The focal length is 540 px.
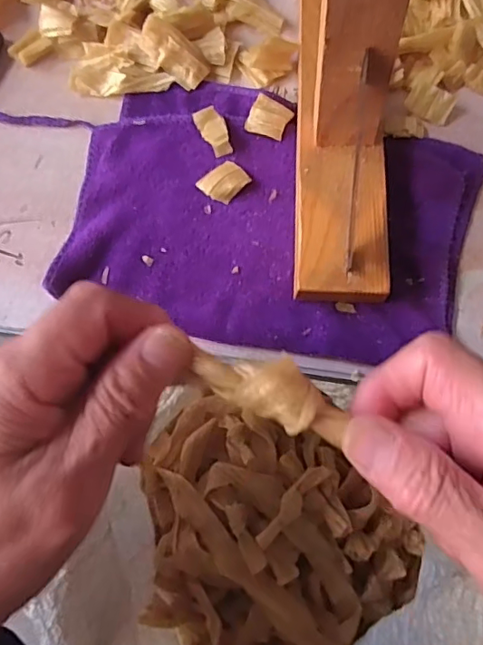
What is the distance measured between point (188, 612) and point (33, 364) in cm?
41.1

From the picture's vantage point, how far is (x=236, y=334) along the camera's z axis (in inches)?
11.02

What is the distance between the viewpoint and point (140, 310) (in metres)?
0.202

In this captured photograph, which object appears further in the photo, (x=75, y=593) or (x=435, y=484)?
(x=75, y=593)

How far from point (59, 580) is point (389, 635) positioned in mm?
244

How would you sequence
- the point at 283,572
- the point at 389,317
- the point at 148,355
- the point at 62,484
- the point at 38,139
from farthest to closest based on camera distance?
1. the point at 283,572
2. the point at 38,139
3. the point at 389,317
4. the point at 148,355
5. the point at 62,484

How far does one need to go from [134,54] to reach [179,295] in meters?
0.158

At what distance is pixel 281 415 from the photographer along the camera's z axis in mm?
195

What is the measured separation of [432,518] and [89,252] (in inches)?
8.13

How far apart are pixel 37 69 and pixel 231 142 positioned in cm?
13.9

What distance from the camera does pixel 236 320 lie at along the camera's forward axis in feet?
0.924

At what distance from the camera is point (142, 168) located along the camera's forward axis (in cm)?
30.4

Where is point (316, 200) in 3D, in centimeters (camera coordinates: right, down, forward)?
(3.9, -6.4, 27.7)

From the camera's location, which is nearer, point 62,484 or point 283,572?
point 62,484

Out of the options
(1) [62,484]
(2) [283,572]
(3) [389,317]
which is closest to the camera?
(1) [62,484]

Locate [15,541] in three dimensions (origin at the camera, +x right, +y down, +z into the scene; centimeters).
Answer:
(-6.6, 6.3, 17.3)

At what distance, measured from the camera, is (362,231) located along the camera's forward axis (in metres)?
0.272

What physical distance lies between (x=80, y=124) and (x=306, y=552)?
40.0cm

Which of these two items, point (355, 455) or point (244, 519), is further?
point (244, 519)

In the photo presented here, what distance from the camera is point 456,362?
0.190 meters

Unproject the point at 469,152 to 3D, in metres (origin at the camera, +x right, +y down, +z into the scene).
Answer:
(0.133, -0.099, 0.303)

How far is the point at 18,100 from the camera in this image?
32.7 centimetres

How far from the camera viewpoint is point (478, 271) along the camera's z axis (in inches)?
11.42
